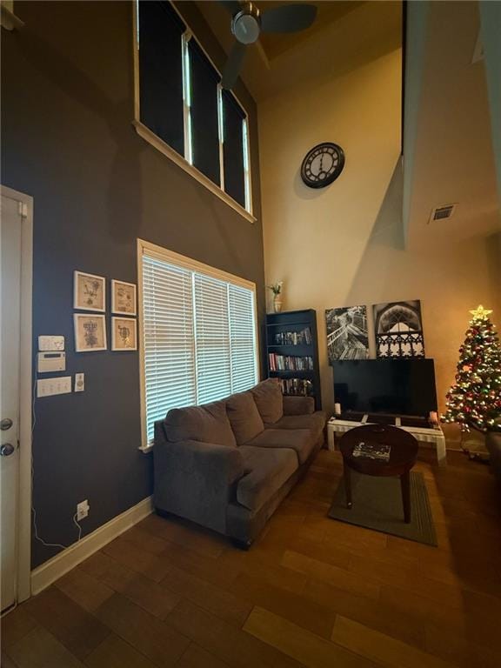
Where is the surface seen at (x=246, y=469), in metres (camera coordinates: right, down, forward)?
(-0.03, 1.09, 2.17)

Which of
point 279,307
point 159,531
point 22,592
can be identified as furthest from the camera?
point 279,307

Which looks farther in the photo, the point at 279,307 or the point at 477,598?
the point at 279,307

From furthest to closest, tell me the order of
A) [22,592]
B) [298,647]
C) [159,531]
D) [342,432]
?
[342,432]
[159,531]
[22,592]
[298,647]

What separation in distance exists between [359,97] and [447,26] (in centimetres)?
395

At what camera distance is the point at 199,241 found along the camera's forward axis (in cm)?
329

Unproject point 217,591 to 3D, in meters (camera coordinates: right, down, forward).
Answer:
(-0.20, 1.54, 1.61)

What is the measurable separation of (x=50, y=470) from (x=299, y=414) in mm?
2745

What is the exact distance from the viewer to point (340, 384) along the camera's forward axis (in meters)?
3.94

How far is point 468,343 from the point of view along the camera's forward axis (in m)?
3.12

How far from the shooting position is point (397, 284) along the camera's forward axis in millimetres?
3850

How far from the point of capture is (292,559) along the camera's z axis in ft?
6.00

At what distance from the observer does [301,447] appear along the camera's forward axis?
267 cm

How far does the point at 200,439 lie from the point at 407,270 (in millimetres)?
3520

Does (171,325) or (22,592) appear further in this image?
(171,325)

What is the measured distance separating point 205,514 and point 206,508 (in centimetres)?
5

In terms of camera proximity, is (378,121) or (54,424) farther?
(378,121)

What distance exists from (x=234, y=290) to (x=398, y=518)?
3162 millimetres

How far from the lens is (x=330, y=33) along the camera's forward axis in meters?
4.06

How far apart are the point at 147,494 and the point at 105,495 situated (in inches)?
16.7

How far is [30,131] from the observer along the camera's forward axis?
1813mm

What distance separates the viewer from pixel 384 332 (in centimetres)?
388

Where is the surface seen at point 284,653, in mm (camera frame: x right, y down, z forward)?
(163, 1518, 1277)
